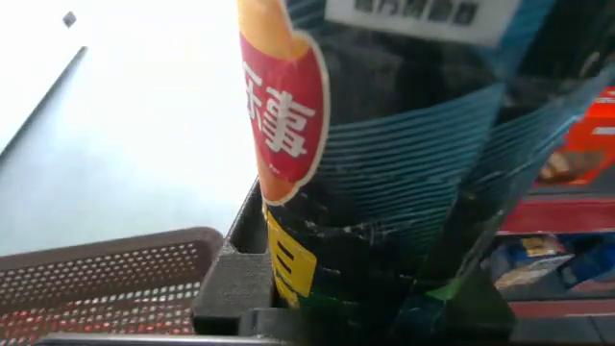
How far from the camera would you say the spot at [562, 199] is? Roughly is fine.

0.34 m

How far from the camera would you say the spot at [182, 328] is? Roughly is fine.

0.39 m

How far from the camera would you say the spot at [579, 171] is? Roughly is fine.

0.32 m

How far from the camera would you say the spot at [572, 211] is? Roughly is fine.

0.34 m

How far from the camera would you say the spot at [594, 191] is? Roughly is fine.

0.34 m

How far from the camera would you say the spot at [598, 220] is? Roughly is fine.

0.34 m

